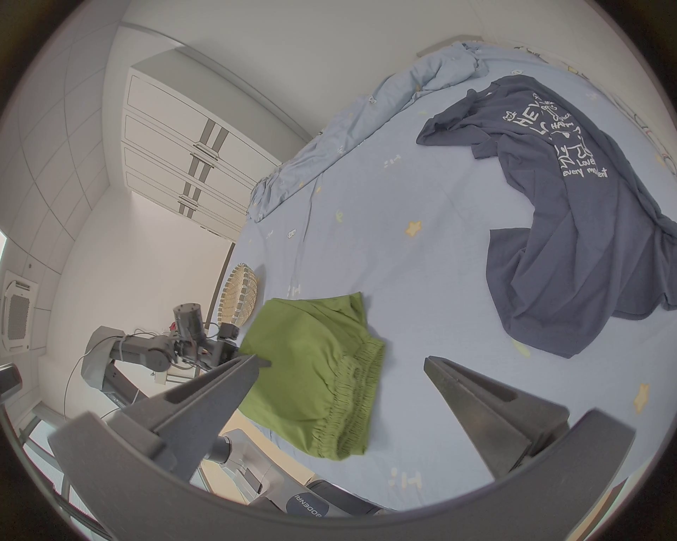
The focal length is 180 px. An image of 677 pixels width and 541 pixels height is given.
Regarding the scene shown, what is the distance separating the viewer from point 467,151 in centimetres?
27.7

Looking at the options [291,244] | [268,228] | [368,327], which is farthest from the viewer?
[268,228]

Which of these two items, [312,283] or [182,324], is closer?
[182,324]

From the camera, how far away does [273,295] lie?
0.555m

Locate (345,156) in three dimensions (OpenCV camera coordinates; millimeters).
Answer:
(29, -428, 618)

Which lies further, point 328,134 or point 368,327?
point 328,134

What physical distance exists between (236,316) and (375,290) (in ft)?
1.564

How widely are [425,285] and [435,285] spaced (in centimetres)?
1.7

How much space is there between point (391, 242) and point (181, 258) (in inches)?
154.59

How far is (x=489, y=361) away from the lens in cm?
15.9

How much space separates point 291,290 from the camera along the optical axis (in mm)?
495

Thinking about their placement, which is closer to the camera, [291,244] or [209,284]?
[291,244]

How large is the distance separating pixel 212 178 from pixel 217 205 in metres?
0.406

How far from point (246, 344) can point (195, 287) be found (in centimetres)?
364.3

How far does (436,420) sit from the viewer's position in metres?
0.168

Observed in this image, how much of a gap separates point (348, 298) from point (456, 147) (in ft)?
1.275

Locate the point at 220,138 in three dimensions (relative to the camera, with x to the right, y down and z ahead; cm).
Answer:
(-86.2, -97.3, 101.0)

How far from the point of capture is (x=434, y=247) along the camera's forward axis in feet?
0.878

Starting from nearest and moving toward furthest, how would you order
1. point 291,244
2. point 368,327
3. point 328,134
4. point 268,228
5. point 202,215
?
1. point 368,327
2. point 291,244
3. point 328,134
4. point 268,228
5. point 202,215

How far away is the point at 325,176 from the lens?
0.655 meters

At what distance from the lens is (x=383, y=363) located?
249 millimetres

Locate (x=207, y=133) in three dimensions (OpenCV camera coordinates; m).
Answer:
(-0.958, -1.010, 0.958)

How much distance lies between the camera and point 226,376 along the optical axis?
0.061m
